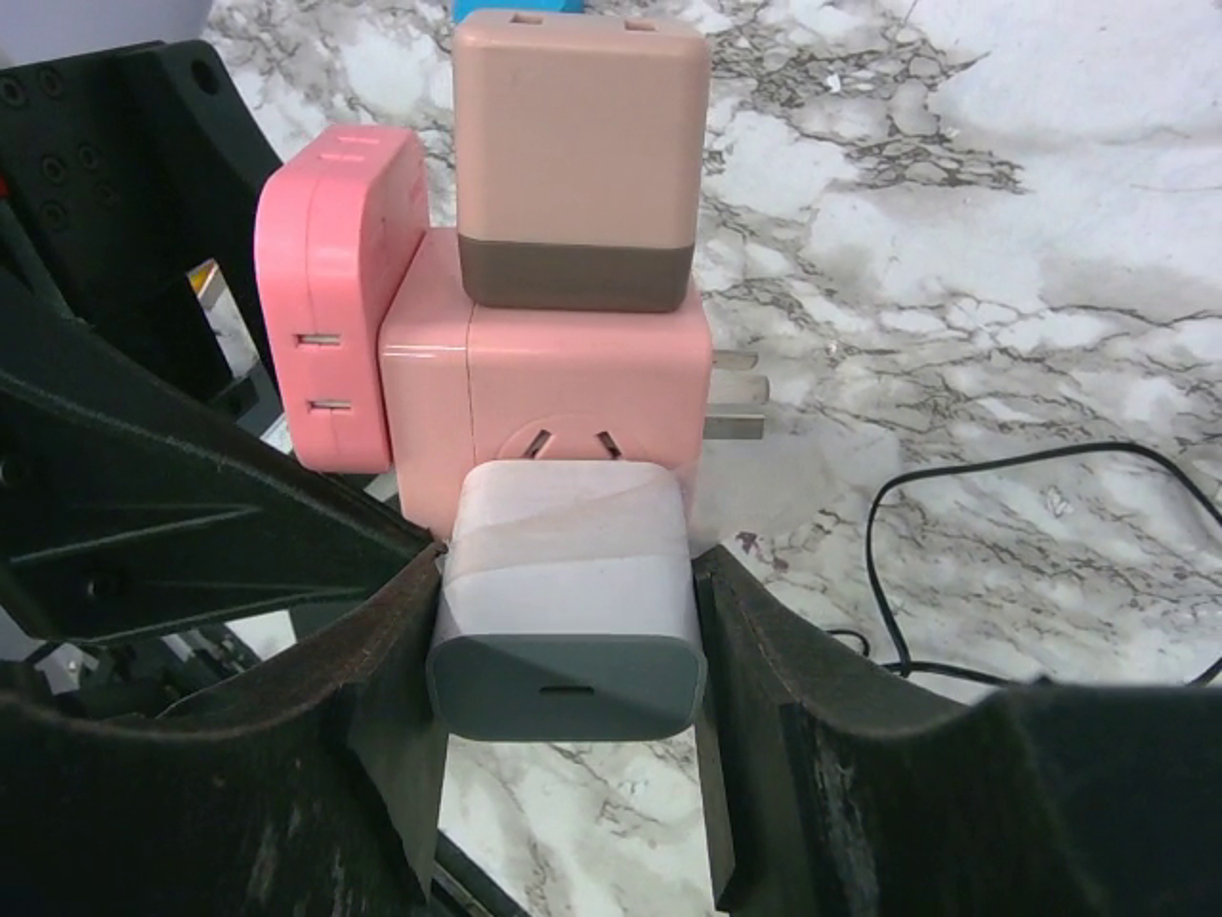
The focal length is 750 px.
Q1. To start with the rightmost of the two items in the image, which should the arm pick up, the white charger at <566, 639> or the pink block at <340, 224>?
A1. the white charger

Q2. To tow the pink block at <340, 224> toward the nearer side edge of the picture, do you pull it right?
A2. no

